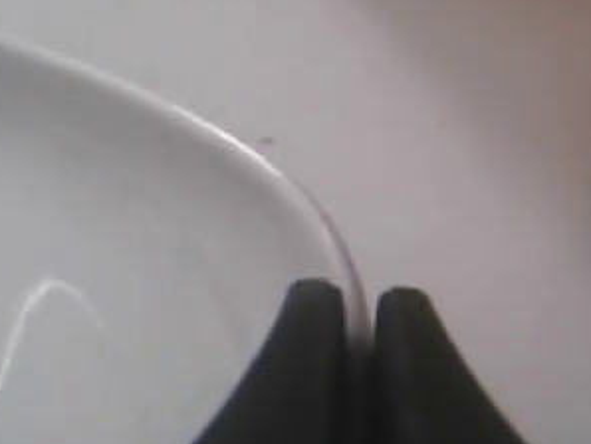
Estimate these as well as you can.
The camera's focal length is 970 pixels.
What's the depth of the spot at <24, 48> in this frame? Approximately 30.8 centimeters
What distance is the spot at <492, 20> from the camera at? Approximately 32.3 centimeters
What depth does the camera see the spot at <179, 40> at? Approximately 31.9 centimeters
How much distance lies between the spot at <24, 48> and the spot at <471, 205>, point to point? Approximately 14.7 centimeters
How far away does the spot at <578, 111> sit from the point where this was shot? Approximately 31.3 centimeters
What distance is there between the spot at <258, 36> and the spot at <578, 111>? Approximately 10.8 centimeters
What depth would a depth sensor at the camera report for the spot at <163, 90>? Approximately 31.4 centimeters
